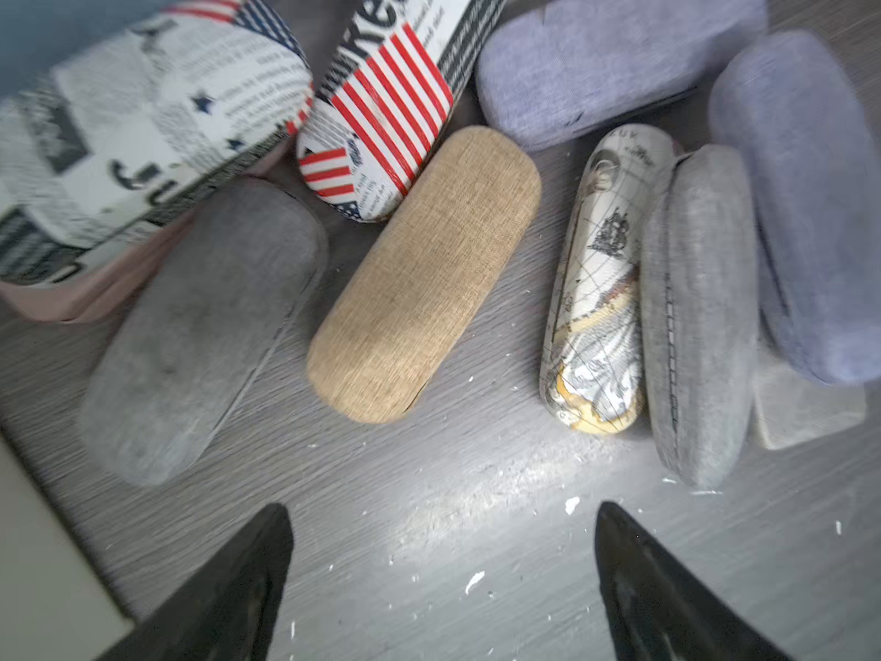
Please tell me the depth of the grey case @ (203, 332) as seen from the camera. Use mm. about 164 millimetres
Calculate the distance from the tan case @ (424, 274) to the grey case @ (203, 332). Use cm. about 10.2 centimetres
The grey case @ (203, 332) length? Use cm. about 14.8 centimetres
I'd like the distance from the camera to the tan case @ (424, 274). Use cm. about 17.7 centimetres
